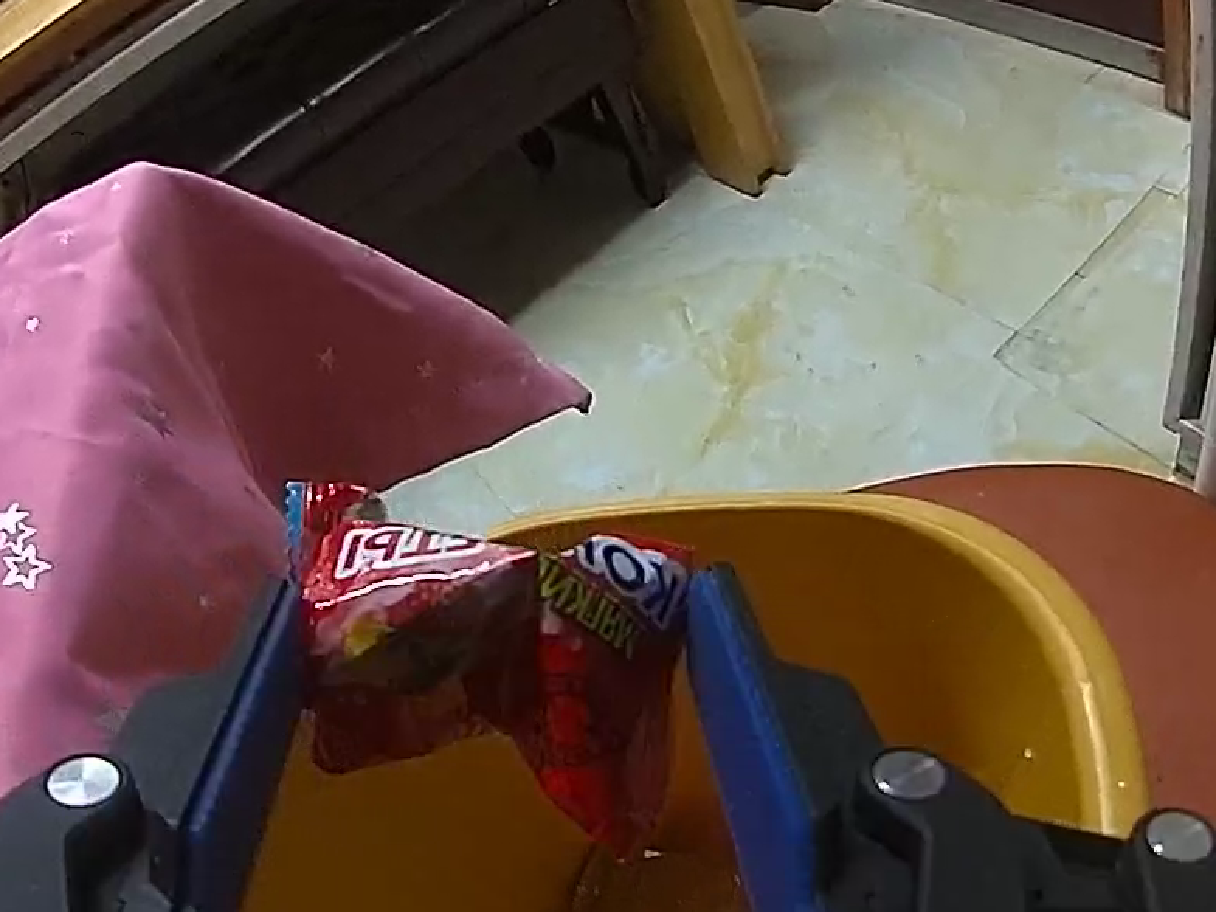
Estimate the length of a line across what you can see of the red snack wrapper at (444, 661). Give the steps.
Physical size: about 4.6 cm
Edges: (309, 636), (669, 703)
Size in pixels = sqrt((669 - 309)^2 + (703 - 636)^2) = 366 px
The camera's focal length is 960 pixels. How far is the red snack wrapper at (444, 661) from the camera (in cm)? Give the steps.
Distance = focal length * physical size / size in pixels = 960 * 4.6 / 366 = 12.1 cm
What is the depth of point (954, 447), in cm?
96.4
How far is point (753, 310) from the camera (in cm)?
124.3
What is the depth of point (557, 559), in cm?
11.3
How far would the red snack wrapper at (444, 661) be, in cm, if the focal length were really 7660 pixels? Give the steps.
Distance = focal length * physical size / size in pixels = 7660 * 4.6 / 366 = 96.3 cm
